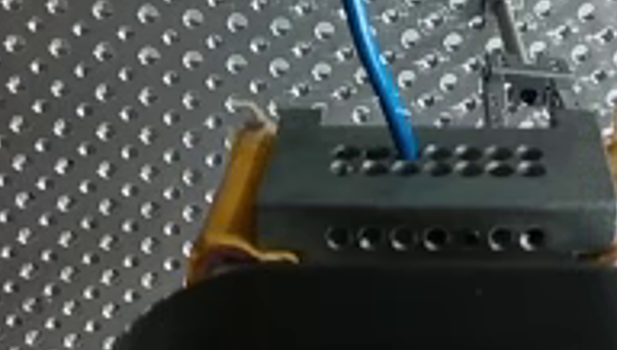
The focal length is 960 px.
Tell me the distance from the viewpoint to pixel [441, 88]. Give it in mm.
449 mm or so.
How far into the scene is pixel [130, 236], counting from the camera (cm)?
49.6 cm from the camera.
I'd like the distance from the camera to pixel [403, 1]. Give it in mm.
430 mm from the camera.
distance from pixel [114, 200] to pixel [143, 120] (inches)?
That's roughly 1.8 in.
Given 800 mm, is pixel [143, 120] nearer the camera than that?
Yes
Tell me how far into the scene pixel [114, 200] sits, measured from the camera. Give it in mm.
490 mm or so.
